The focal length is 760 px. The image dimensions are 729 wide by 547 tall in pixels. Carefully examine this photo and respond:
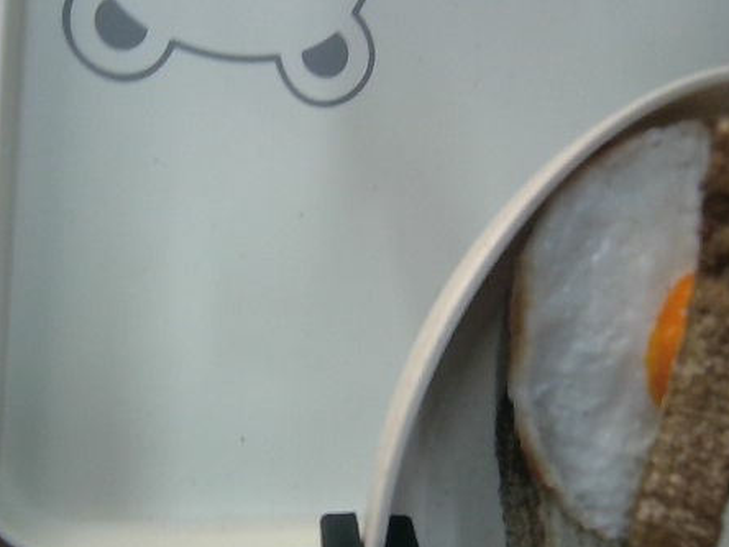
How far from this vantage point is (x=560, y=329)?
0.161 meters

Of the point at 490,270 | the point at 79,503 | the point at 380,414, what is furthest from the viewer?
the point at 380,414

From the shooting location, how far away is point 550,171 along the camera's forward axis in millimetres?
161

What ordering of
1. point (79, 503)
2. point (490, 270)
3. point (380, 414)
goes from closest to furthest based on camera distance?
1. point (490, 270)
2. point (79, 503)
3. point (380, 414)

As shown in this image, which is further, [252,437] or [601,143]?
[252,437]

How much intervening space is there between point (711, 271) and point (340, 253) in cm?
13.6

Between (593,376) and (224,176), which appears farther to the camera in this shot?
(224,176)

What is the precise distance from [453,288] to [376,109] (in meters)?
0.130

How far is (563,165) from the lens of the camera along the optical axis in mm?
160

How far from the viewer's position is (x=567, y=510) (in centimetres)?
16.5

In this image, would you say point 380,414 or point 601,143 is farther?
point 380,414

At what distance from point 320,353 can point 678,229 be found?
13.9 cm

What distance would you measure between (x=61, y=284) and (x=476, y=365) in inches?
5.70

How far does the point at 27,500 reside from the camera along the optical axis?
0.787ft

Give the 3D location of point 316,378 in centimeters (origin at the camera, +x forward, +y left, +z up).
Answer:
(27.1, 1.7, -3.8)

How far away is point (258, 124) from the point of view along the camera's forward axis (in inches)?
10.18

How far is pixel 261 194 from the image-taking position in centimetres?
26.0

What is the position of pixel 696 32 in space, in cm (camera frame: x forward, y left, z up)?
(31.0, -12.9, 9.4)

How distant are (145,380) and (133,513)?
0.046m

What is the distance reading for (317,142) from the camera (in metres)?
0.265

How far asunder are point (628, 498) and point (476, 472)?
0.032m

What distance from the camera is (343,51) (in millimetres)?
266

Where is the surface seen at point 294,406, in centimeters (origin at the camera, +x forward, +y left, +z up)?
(26.9, 2.5, -4.7)
